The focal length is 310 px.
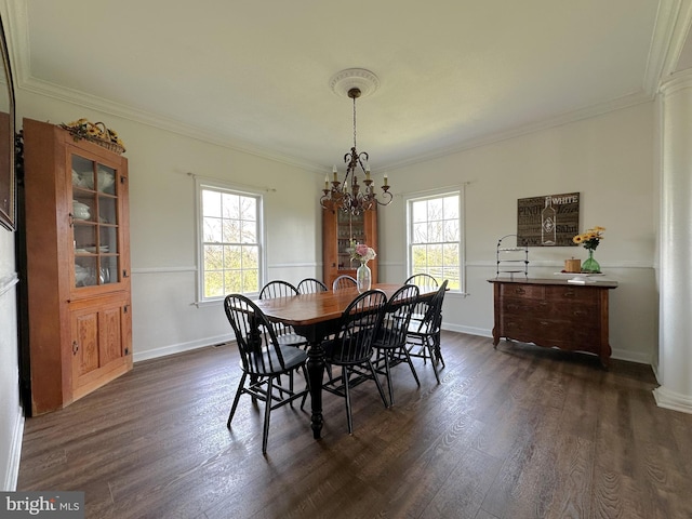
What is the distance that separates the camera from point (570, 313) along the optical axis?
3230mm

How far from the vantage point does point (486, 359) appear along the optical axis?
3.39 m

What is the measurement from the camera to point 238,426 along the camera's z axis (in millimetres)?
2164

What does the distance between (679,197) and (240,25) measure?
349cm

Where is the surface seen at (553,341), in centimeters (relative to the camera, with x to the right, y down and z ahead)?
(225, 89, 333)

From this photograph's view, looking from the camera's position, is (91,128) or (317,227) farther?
(317,227)

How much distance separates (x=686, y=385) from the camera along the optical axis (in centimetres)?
232

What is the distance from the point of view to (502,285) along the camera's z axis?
12.2ft

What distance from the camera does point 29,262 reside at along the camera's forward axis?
2354 millimetres

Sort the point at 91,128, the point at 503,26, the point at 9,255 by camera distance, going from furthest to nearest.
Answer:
the point at 91,128
the point at 503,26
the point at 9,255

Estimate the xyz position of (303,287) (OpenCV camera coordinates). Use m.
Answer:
(-0.68, 0.44, 4.89)

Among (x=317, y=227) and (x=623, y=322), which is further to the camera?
(x=317, y=227)

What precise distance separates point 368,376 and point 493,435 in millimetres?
938

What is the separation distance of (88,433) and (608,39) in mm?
4684

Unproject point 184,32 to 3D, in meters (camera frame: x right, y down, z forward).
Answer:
(-1.17, -1.64, 2.23)

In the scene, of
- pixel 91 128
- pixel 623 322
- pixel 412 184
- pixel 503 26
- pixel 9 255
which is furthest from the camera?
pixel 412 184

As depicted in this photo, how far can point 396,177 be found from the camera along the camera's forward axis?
5.26m

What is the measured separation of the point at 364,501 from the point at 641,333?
351 cm

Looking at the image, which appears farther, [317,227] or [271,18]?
[317,227]

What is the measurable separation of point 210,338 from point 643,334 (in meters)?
5.00

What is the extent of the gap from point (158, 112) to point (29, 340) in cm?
252

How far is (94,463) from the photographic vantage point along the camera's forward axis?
1.79 m

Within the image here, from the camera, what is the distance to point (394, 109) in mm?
3385
